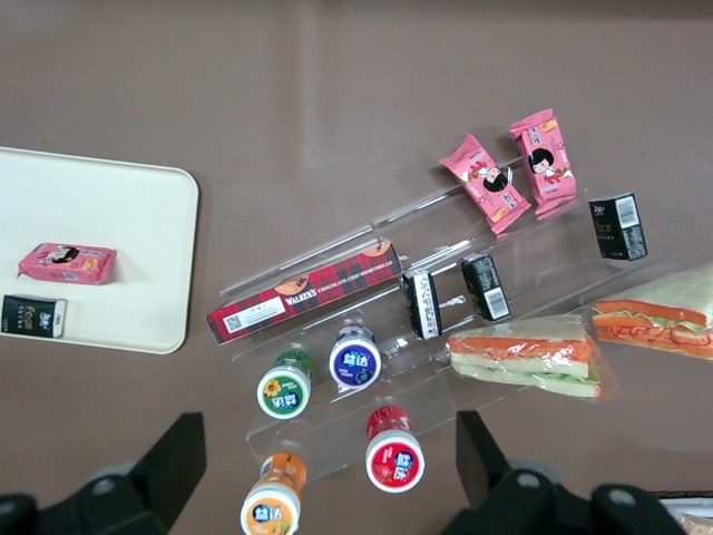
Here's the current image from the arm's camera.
Prompt: Give the 3D distance separating the spot at 96,138 and the spot at 446,157.
Options: 48.8cm | 28.9cm | 82.2cm
Response: 48.8cm

Prompt: the depth at the spot at 576,274?
Options: 39.5cm | 25.2cm | 61.8cm | 16.1cm
Response: 61.8cm

Prompt: What's the camera's distance to the spot at 231,457?
Options: 29.0cm | 139.7cm | 306.7cm | 63.6cm
Response: 63.6cm

Prompt: The spot at 32,489 — depth?
Options: 139.1cm | 662.1cm | 63.8cm | 303.5cm
Response: 63.8cm

Prompt: what depth is the spot at 449,389 at
Options: 116.4cm | 216.0cm | 62.8cm | 400.7cm
Response: 62.8cm

Prompt: what is distance of the spot at 482,227 to the camera
Options: 101.7cm | 36.7cm | 61.1cm | 169.4cm
Response: 61.1cm

